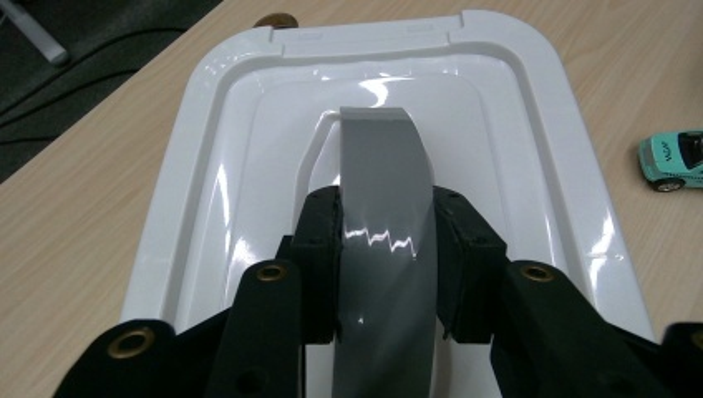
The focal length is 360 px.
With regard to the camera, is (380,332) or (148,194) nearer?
(380,332)

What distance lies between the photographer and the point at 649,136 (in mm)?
279

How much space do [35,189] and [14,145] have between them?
4.107ft

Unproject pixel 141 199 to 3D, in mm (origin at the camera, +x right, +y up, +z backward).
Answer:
(-178, 0, -303)

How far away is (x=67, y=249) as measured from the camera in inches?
11.45

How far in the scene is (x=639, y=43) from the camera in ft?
1.040

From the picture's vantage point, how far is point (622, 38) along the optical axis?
0.321m

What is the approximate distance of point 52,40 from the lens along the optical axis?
1360 mm

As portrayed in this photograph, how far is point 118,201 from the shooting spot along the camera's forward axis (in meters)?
0.305

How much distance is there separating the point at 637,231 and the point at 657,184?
42 millimetres

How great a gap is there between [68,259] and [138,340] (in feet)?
0.977

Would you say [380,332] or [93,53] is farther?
[93,53]

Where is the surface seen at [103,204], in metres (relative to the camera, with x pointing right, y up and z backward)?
(-0.212, -0.005, -0.305)

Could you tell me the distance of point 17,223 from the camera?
1.008 ft

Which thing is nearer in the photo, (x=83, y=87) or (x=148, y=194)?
(x=148, y=194)

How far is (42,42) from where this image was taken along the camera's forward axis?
4.460 feet

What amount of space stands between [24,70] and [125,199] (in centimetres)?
157.6
